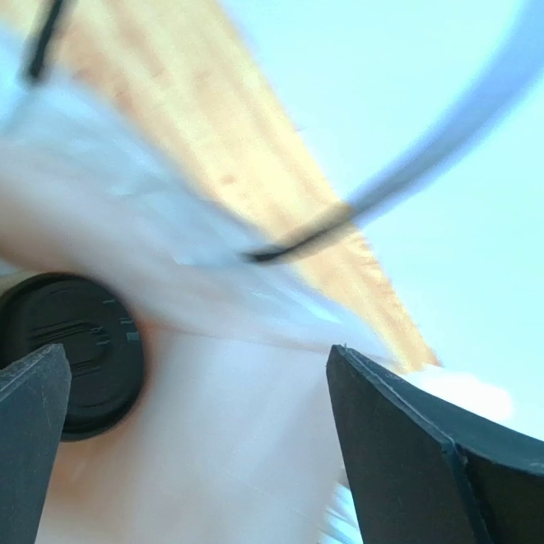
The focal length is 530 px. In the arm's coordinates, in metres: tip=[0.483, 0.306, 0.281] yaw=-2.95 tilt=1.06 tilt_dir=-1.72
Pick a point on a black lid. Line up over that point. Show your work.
Black lid: at (56, 309)
Where the gripper would land: (23, 346)
Offset right in the picture ≈ -0.004 m
Offset up in the picture ≈ 0.019 m
Picture right, in the arm's axes = (cos(yaw), sin(yaw)) = (cos(-2.95), sin(-2.95)) = (-0.982, -0.190)
Picture up, in the arm's axes = (-sin(yaw), cos(yaw)) = (0.190, -0.982)
Move = offset right × picture right + offset up × picture up = -0.004 × (-0.982, -0.190) + 0.019 × (0.190, -0.982) = (0.008, -0.018) m
Target = tip + move = (0.483, 0.306) + (0.008, -0.018) = (0.491, 0.288) m
Length of the move = √(0.008² + (-0.018)²) = 0.01970 m
Lined up already (within 0.02 m)? 0.01970 < 0.02, so yes
